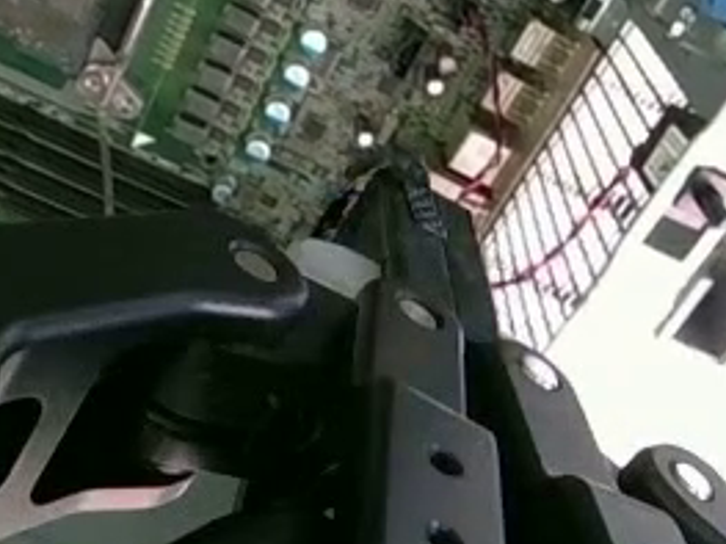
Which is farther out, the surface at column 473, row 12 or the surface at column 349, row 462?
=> the surface at column 473, row 12
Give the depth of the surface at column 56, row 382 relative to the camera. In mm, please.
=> about 97 millimetres
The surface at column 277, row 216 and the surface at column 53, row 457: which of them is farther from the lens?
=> the surface at column 277, row 216
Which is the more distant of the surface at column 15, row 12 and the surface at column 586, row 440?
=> the surface at column 15, row 12
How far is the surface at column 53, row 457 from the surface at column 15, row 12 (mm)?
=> about 267 millimetres
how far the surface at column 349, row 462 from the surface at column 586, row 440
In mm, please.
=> about 37 millimetres
